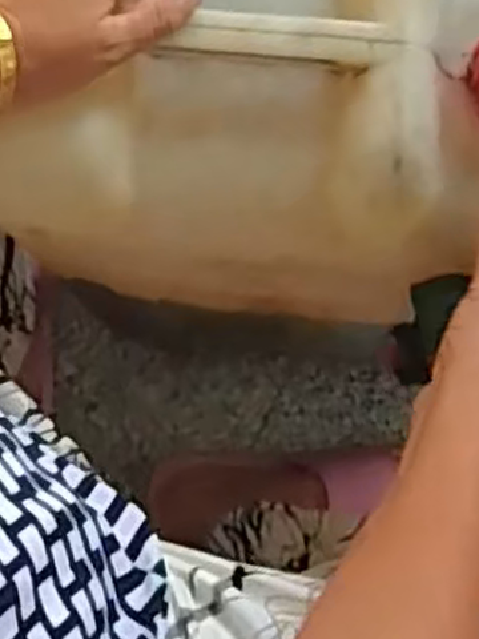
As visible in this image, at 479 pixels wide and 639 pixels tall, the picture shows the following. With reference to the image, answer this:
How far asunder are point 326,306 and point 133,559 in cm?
19.7

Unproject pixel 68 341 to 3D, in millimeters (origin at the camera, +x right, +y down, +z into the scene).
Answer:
(-147, 17, 866)

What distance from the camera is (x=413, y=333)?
513 mm

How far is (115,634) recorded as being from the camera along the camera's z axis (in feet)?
1.424

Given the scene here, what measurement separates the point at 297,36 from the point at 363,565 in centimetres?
23.7

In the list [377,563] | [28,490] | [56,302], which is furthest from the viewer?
[56,302]

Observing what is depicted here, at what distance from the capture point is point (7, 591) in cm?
37.1

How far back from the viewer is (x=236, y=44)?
460 mm

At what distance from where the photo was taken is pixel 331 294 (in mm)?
568

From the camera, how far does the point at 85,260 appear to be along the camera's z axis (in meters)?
0.569

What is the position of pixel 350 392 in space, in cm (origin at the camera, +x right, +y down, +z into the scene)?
(9.2, 5.8, 85.0)

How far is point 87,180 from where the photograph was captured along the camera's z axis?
18.64 inches

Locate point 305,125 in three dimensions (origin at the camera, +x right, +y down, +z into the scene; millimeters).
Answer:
(32, -95, 482)

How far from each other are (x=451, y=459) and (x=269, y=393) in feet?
1.611

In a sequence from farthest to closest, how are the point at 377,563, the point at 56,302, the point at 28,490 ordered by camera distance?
the point at 56,302
the point at 28,490
the point at 377,563

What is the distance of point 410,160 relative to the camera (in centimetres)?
44.8

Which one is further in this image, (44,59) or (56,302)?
(56,302)

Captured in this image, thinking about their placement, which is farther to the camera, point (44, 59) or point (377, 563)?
point (44, 59)

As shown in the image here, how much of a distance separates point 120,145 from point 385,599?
9.12 inches

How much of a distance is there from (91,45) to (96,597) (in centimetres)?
23.1

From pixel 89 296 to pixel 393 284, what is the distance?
385mm

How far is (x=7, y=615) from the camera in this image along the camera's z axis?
14.41 inches
